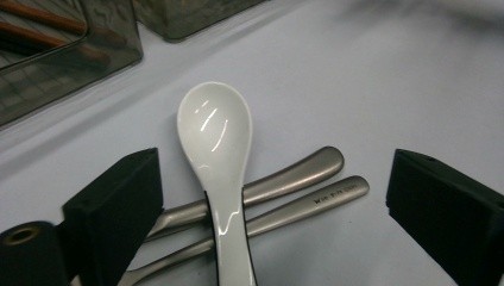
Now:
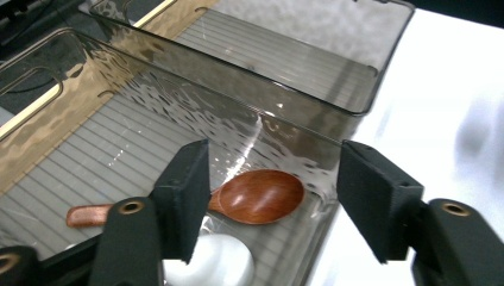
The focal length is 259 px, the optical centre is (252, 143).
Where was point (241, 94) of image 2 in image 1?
out of view
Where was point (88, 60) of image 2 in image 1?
out of view
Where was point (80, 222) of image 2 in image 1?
out of view
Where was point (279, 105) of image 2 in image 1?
out of view
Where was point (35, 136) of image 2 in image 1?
out of view
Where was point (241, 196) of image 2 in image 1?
out of view
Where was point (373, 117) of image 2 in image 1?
out of view
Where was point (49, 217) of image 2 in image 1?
out of view
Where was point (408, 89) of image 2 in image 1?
out of view
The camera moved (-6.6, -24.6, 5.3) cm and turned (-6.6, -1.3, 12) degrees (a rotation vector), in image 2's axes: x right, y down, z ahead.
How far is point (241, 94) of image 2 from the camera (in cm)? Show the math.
In image 1: out of view, so can't triangulate
Depth by eye ≈ 20.7 cm
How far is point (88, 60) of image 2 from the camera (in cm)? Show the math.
In image 1: out of view, so can't triangulate
Depth by eye ≈ 24.7 cm
